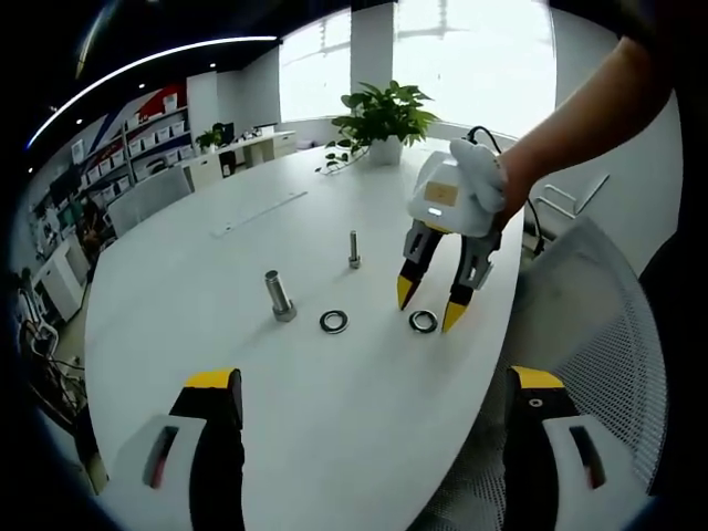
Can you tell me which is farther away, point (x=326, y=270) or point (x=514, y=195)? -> point (x=326, y=270)
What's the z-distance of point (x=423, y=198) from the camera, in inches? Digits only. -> 6.5
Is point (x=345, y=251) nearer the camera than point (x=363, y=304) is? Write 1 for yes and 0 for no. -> 0
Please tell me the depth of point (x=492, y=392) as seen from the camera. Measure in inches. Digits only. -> 7.9
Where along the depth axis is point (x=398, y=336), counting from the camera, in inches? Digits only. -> 10.3
